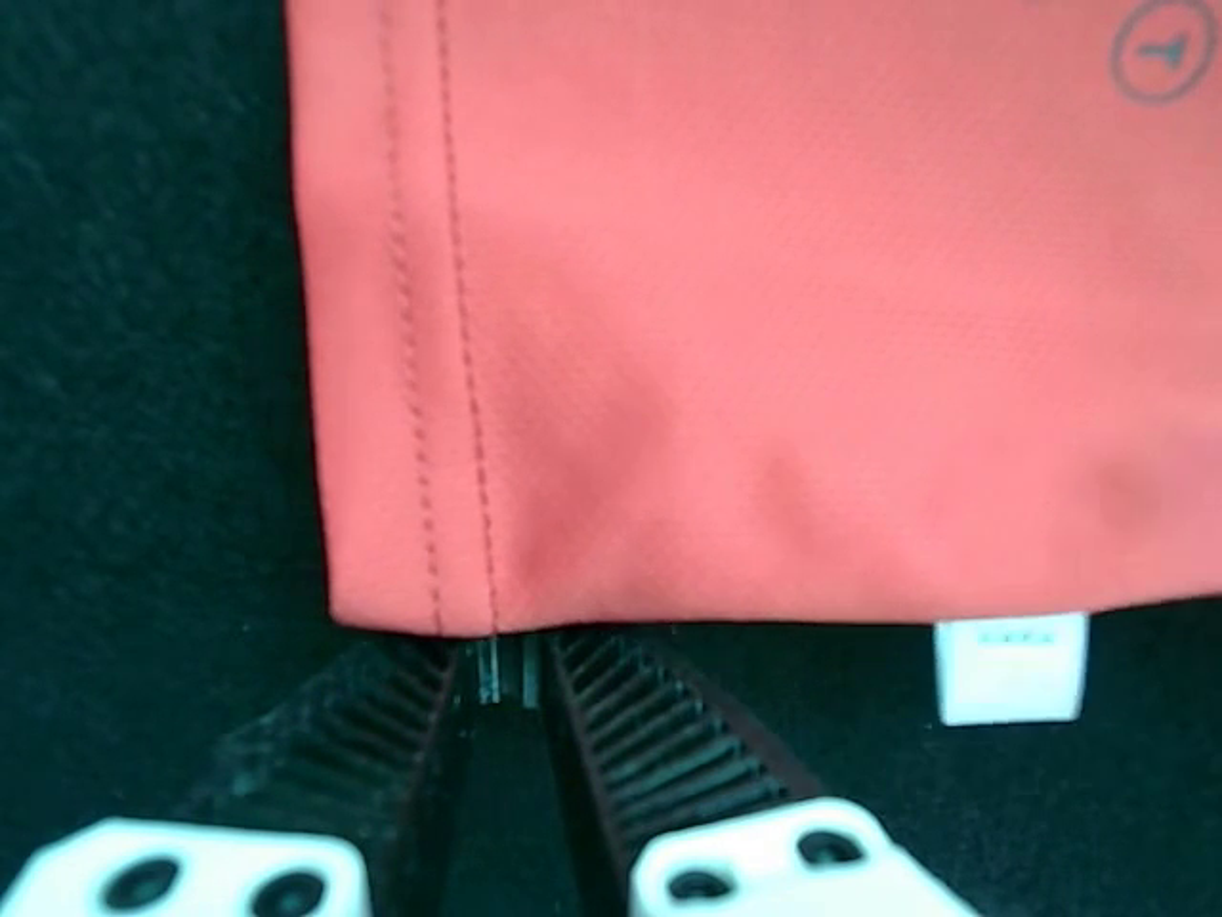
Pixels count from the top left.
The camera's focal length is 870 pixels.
Width-wise, the white tag comes in at two centimetres.
Looking through the camera, the white tag is about twelve centimetres away.
